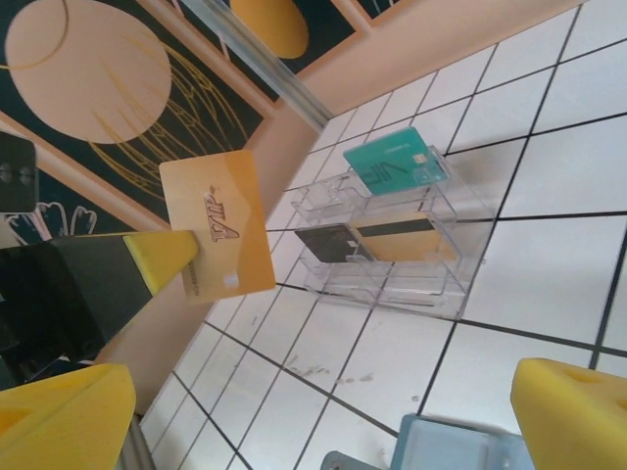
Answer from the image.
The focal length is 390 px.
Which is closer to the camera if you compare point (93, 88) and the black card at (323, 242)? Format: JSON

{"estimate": "black card at (323, 242)"}

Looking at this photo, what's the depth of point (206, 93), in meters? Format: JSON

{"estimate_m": 0.770}

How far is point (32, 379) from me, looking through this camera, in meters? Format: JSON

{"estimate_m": 0.179}

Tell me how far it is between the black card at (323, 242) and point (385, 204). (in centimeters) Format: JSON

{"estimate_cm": 9.3}

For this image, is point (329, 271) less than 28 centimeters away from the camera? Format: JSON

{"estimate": false}

